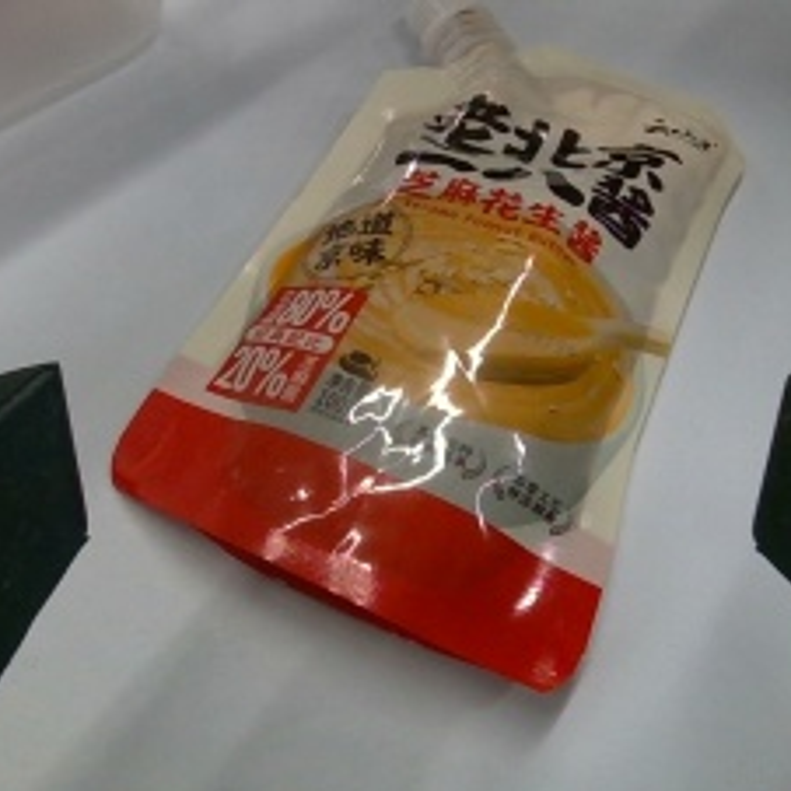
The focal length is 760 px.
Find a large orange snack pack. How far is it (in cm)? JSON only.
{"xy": [386, 428], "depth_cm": 13.4}
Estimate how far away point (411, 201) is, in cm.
16.3
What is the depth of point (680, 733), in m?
0.129
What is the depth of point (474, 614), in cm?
12.5
